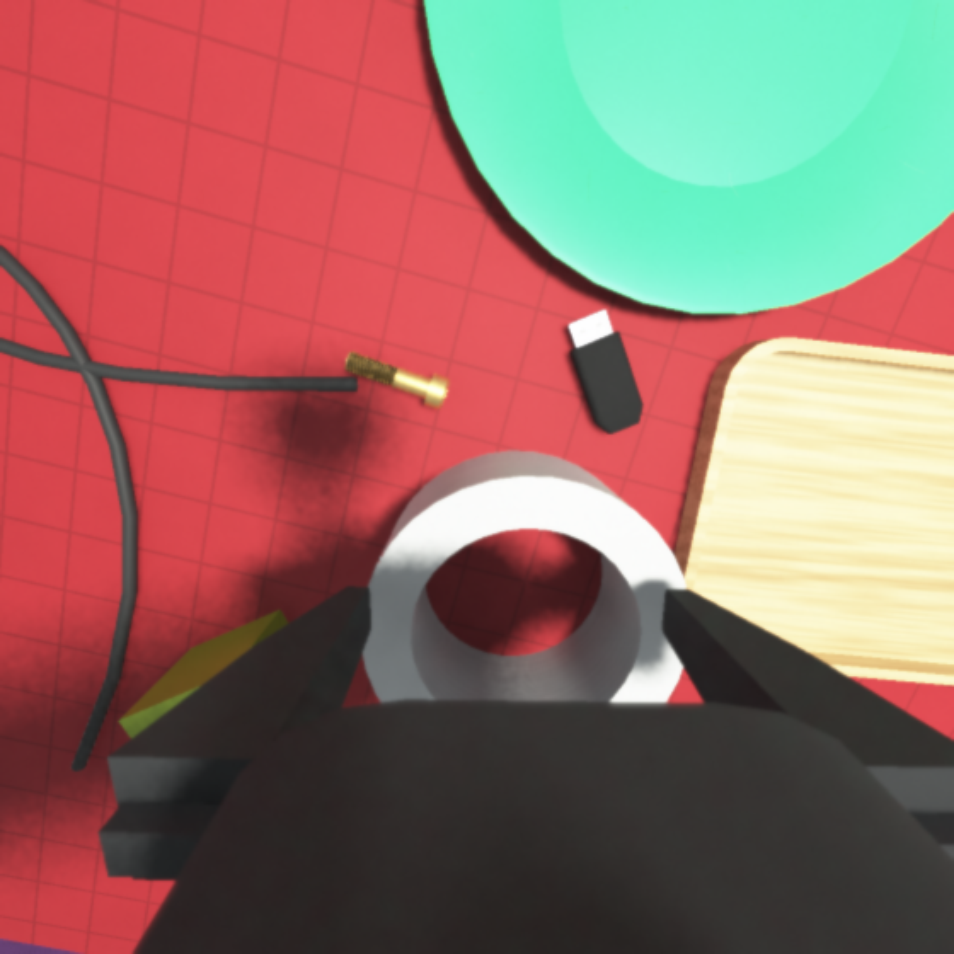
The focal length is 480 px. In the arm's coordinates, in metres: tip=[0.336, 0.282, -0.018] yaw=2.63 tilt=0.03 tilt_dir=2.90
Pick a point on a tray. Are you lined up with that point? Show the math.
Tray: at (830, 503)
Going straight down, the gripper lands at: (503, 542)
Offset right in the image ≈ 0.133 m
Offset up in the image ≈ 0.018 m
Image right, in the arm's axes = (cos(yaw), sin(yaw)) = (cos(2.63), sin(2.63)) = (-0.872, 0.490)
Image up, in the arm's axes = (-sin(yaw), cos(yaw)) = (-0.490, -0.872)
Move = offset right · image right + offset up · image up = 0.133 · (-0.872, 0.490) + 0.018 · (-0.490, -0.872) = (-0.125, 0.049) m
Target = tip + move = (0.336, 0.282) + (-0.125, 0.049) = (0.211, 0.331) m
Length of the move = √((-0.125)² + 0.049²) = 0.134 m
Lined up (within 0.02 m)? 0.134 ≥ 0.02, so no
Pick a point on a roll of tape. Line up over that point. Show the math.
Roll of tape: at (564, 670)
Going straight down, the gripper lands at: (503, 542)
Offset right in the image ≈ 0.023 m
Offset up in the image ≈ -0.048 m
Image right, in the arm's axes = (cos(yaw), sin(yaw)) = (cos(2.63), sin(2.63)) = (-0.872, 0.490)
Image up, in the arm's axes = (-sin(yaw), cos(yaw)) = (-0.490, -0.872)
Move = offset right · image right + offset up · image up = 0.023 · (-0.872, 0.490) + (-0.048) · (-0.490, -0.872) = (0.003, 0.053) m
Target = tip + move = (0.336, 0.282) + (0.003, 0.053) = (0.339, 0.335) m
Length of the move = √(0.003² + 0.053²) = 0.053 m
Lined up to begin with (within 0.02 m)? 0.053 ≥ 0.02, so no
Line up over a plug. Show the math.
Plug: at (605, 373)
Going straight down, the gripper lands at: (503, 542)
Offset right in the image ≈ 0.036 m
Offset up in the image ≈ 0.070 m
Image right, in the arm's axes = (cos(yaw), sin(yaw)) = (cos(2.63), sin(2.63)) = (-0.872, 0.490)
Image up, in the arm's axes = (-sin(yaw), cos(yaw)) = (-0.490, -0.872)
Move = offset right · image right + offset up · image up = 0.036 · (-0.872, 0.490) + 0.070 · (-0.490, -0.872) = (-0.066, -0.043) m
Target = tip + move = (0.336, 0.282) + (-0.066, -0.043) = (0.270, 0.239) m
Length of the move = √((-0.066)² + (-0.043)²) = 0.079 m
Lined up to begin with (within 0.02 m)? 0.079 ≥ 0.02, so no
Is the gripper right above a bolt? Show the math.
Bolt: at (401, 379)
Going straight down, the gripper lands at: (503, 542)
Offset right in the image ≈ -0.039 m
Offset up in the image ≈ 0.068 m
Image right, in the arm's axes = (cos(yaw), sin(yaw)) = (cos(2.63), sin(2.63)) = (-0.872, 0.490)
Image up, in the arm's axes = (-sin(yaw), cos(yaw)) = (-0.490, -0.872)
Move = offset right · image right + offset up · image up = -0.039 · (-0.872, 0.490) + 0.068 · (-0.490, -0.872) = (0.001, -0.078) m
Target = tip + move = (0.336, 0.282) + (0.001, -0.078) = (0.337, 0.204) m
Length of the move = √(0.001² + (-0.078)²) = 0.078 m
Lined up (within 0.02 m)? 0.078 ≥ 0.02, so no
